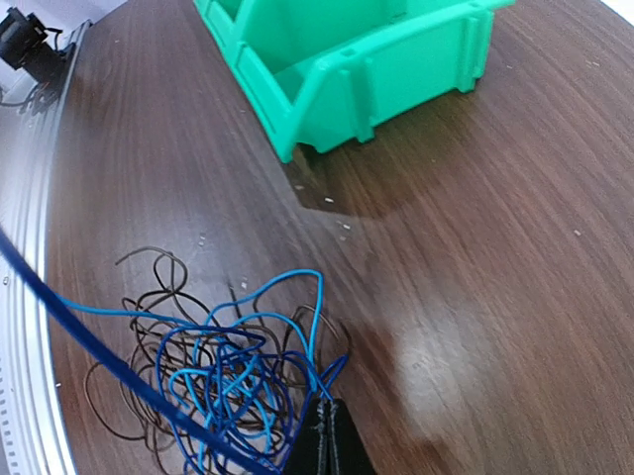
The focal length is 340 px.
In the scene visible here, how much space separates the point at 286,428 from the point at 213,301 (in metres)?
0.090

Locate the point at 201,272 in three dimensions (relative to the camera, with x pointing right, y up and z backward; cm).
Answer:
(-7.9, -2.4, -21.2)

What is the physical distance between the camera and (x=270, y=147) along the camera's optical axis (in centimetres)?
23.8

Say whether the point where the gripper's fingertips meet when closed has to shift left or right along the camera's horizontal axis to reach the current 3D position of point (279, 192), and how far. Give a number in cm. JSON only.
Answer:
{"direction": "left", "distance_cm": 3.0}

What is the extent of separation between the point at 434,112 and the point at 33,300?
1.296ft

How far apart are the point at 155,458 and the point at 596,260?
311 mm

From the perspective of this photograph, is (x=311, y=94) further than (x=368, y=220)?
No

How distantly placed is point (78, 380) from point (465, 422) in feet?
0.901

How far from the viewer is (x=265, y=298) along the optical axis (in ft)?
0.645

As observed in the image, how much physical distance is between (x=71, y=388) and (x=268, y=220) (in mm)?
215

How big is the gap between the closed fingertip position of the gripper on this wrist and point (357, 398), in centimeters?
8.2

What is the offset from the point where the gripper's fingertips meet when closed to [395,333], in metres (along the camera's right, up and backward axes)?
(0.038, 0.001, -0.082)

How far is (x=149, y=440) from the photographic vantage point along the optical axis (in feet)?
0.574

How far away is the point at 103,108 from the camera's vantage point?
32.3 centimetres

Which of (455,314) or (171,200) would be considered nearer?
(455,314)

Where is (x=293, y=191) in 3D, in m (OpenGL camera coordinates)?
(-0.018, 0.029, -0.219)

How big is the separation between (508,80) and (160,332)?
31.8 centimetres

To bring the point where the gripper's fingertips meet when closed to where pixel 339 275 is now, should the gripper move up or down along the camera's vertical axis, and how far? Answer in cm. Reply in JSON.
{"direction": "up", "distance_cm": 3.2}

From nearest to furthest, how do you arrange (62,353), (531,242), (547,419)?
(547,419) → (531,242) → (62,353)

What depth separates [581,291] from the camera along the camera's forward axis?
156 mm

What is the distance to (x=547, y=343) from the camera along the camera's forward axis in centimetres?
15.2

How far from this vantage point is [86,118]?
327 millimetres

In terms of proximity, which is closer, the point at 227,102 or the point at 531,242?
the point at 531,242

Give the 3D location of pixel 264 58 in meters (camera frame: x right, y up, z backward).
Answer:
(-0.046, 0.144, -0.245)

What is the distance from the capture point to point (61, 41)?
0.516 metres

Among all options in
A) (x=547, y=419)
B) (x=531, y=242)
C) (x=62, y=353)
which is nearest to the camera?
(x=547, y=419)

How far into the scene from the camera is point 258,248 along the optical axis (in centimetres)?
20.9
